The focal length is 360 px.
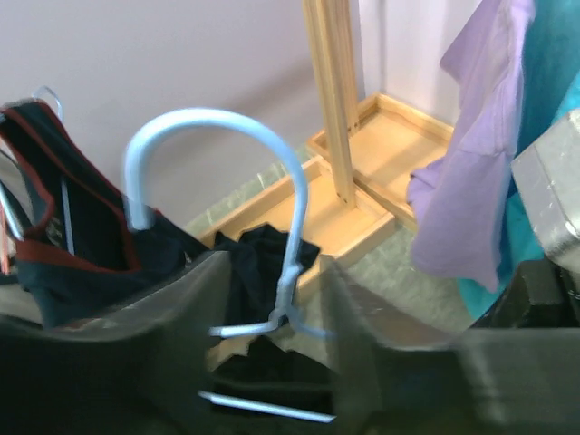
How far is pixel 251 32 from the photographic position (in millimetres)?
662

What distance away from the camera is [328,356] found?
22.95 inches

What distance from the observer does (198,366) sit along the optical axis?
0.336 feet

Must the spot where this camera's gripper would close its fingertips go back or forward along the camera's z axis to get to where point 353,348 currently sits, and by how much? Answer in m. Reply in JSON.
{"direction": "back", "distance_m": 0.073}

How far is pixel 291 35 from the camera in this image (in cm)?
71.4

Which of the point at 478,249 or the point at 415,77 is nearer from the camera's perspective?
the point at 478,249

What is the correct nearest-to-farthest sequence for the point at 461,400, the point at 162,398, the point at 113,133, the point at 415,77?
the point at 461,400
the point at 162,398
the point at 113,133
the point at 415,77

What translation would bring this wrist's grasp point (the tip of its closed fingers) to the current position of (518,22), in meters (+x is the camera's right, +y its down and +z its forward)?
(0.174, -0.162, 0.107)

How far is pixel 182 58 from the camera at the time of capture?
0.62 m

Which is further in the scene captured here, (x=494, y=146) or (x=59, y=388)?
(x=494, y=146)

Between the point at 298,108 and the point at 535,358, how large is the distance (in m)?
0.85

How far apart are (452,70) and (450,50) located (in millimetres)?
38

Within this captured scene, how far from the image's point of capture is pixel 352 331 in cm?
7.8

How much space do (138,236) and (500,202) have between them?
44.3cm

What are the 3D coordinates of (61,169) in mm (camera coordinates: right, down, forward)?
(-270, -60, 416)

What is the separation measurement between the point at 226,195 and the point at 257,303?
1.222ft

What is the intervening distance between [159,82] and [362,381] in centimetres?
65.8

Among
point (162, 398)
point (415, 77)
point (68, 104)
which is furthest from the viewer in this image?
point (415, 77)

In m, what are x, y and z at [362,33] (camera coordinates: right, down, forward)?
(0.168, -0.422, 0.795)

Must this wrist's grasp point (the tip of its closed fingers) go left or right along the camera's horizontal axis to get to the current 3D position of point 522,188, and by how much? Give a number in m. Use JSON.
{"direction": "right", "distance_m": 0.080}

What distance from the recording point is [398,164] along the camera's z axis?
2.577 feet

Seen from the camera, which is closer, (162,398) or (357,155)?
(162,398)

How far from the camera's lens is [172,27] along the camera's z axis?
57.8 centimetres

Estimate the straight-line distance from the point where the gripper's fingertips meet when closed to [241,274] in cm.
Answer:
41.2

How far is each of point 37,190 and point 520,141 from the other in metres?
0.48

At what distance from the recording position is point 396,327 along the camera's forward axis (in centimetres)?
7.5

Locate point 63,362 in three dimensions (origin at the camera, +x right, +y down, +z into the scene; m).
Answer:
(-0.029, 0.019, 0.046)
